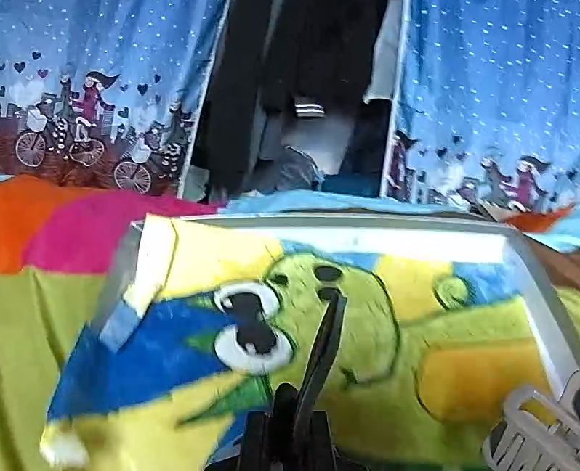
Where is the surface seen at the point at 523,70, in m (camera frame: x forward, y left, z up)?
(0.898, -0.540, 0.408)

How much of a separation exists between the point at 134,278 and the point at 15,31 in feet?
3.014

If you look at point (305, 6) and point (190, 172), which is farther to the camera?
point (190, 172)

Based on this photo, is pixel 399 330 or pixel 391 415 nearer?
pixel 391 415

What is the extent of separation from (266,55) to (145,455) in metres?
0.876

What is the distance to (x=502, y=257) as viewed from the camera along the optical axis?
1.256 ft

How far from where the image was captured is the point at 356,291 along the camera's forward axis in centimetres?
35.0

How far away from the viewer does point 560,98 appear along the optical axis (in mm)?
889

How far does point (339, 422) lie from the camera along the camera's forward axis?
263 millimetres

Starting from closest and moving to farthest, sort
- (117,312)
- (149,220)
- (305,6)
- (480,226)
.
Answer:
(117,312) < (149,220) < (480,226) < (305,6)

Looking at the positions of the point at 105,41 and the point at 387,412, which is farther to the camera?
the point at 105,41

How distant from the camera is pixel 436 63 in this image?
0.891 meters

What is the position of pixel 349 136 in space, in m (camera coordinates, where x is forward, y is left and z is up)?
(1.207, -0.164, 0.277)

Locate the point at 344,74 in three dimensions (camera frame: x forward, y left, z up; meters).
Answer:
(1.023, -0.131, 0.392)

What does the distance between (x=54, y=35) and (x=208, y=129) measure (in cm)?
45.7

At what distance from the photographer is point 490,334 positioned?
1.063 feet

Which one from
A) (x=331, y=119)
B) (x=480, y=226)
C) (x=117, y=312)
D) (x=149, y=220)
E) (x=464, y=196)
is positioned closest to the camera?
(x=117, y=312)

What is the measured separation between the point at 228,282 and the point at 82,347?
0.434ft

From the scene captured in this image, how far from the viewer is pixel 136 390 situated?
270 millimetres

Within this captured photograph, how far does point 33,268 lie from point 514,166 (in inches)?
39.76

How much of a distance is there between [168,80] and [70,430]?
85.1cm

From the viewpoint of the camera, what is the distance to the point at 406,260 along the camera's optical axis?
37.8cm

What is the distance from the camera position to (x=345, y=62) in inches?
39.35
